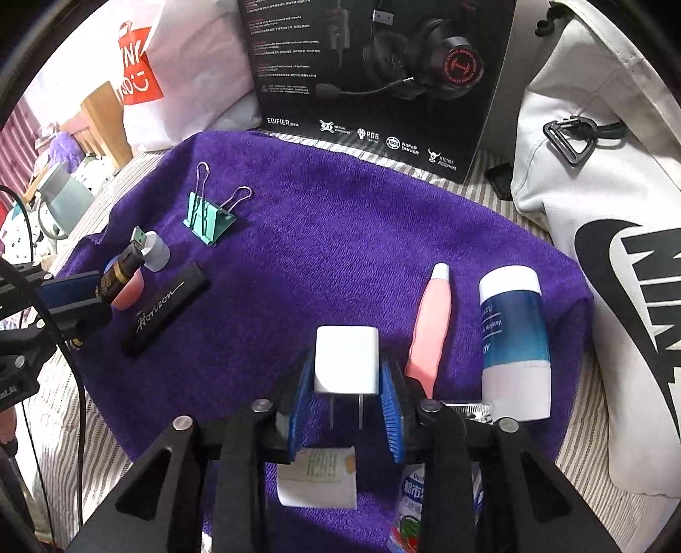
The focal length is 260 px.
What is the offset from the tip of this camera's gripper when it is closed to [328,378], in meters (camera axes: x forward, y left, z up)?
(-0.028, 0.008, 0.000)

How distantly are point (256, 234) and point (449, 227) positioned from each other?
121mm

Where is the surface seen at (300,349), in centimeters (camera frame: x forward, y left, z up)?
(13.0, 2.3, -3.1)

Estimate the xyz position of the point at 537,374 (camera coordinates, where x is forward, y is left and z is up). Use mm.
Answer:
(86, -82, -37)

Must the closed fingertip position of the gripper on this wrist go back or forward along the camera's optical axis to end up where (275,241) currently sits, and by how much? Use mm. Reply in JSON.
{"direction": "forward", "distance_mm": 31}

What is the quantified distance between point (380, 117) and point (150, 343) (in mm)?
231

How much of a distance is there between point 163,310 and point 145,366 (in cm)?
3.9

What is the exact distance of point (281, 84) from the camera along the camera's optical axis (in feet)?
0.57

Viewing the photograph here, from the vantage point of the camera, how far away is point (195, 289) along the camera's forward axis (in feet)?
0.46

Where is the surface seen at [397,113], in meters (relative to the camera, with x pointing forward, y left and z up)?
(0.163, -0.039, 0.132)

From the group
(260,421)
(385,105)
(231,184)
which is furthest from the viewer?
(231,184)

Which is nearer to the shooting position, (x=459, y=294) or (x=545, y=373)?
(x=545, y=373)

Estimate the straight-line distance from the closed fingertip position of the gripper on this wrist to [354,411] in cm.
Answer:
2.6

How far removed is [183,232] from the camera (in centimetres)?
16.9

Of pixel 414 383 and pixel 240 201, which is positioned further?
pixel 240 201

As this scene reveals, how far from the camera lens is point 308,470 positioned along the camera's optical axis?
8.2cm

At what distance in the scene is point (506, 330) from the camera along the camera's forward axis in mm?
100

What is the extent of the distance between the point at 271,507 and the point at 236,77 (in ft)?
1.08

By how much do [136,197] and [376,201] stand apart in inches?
7.67

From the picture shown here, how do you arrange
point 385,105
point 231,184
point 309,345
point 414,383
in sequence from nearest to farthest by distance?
point 414,383, point 309,345, point 385,105, point 231,184

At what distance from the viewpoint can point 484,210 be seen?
0.13 m

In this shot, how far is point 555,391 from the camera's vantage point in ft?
0.29

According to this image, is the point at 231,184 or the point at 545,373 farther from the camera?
the point at 231,184

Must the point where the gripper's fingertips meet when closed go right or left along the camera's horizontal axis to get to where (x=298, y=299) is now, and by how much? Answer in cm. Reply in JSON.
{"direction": "left", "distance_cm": 2.7}

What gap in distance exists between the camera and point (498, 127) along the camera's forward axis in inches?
6.27

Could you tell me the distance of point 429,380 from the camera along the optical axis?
110mm

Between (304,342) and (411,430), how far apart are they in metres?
0.08
